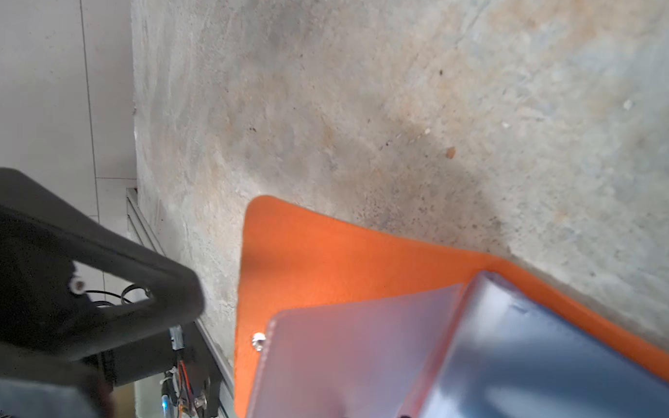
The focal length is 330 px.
Q1. Based on this photo, what's the distance between the surface at <190, 71> and the surface at <465, 111> in centimetres?
A1. 27.2 cm

Q2. Next: the surface at <465, 111> or the surface at <316, 188>, which is closer to the camera?
A2. the surface at <465, 111>

Q3. How much extra distance from the camera does the surface at <190, 71> have compared with the surface at <505, 3> in centimetres?
A3. 21.3 cm

Q4. How far away from the viewer does the surface at <111, 132> sit in centimetres?
A4. 54.5 cm

Q5. checking depth order, the surface at <140, 188> or the surface at <620, 215> nearer the camera?
A5. the surface at <620, 215>

